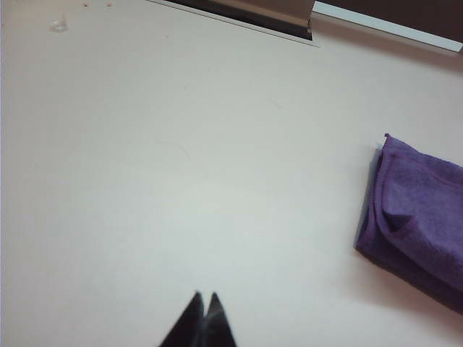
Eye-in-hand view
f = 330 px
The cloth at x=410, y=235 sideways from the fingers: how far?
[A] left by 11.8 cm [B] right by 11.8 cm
[B]
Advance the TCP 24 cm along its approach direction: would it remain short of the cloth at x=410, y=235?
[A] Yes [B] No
[B]
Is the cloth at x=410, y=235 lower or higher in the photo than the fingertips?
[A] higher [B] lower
[A]
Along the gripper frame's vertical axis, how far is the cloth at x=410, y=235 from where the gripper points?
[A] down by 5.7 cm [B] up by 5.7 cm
[A]
